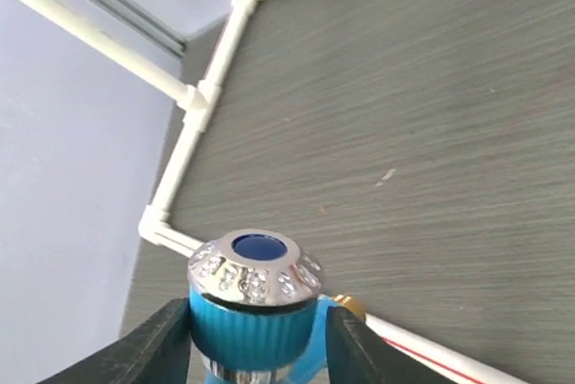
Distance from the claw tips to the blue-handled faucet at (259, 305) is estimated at 26 mm.
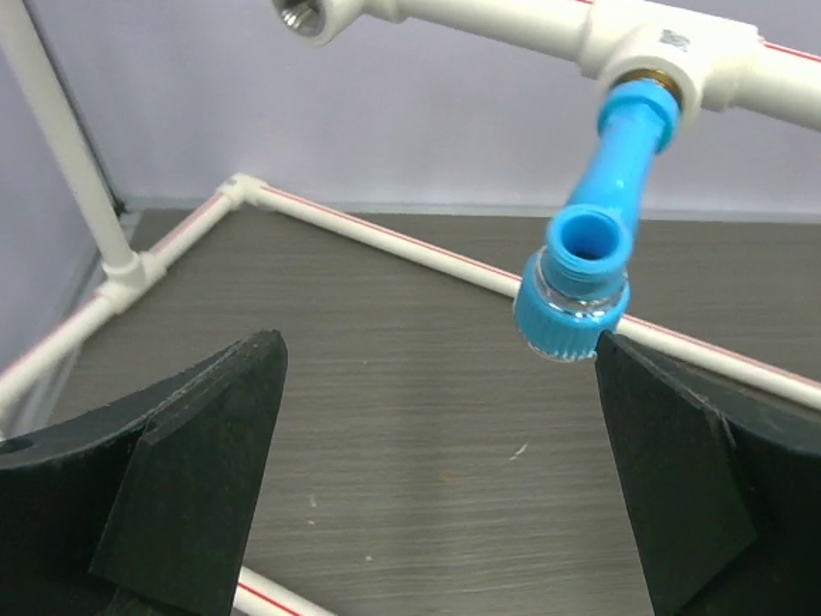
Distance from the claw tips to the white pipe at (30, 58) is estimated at 431 mm.
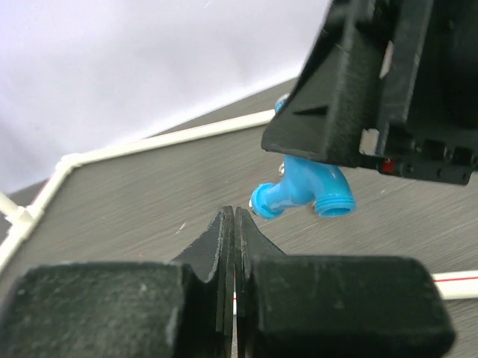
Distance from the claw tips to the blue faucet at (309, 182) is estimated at 45 mm.
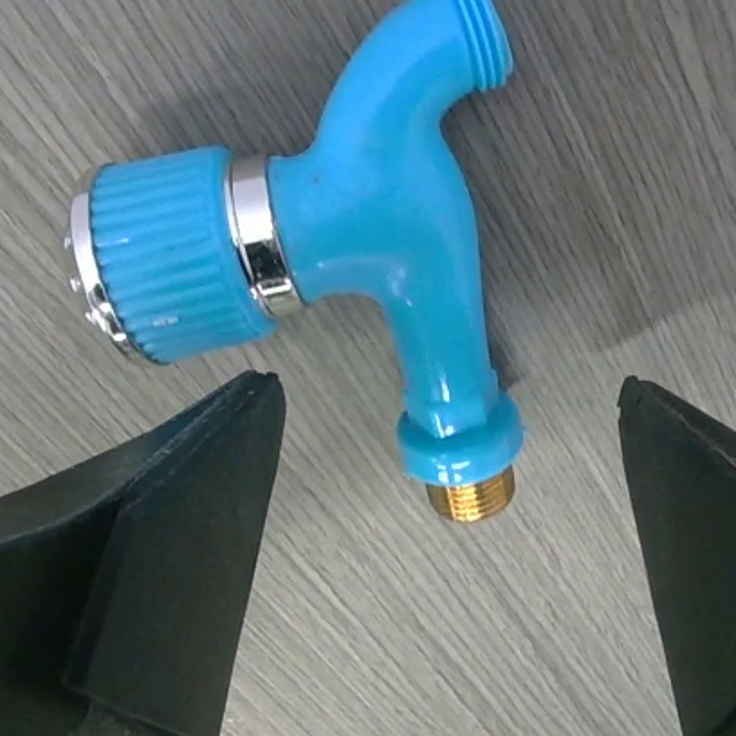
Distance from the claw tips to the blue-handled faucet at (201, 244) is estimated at 59 mm.
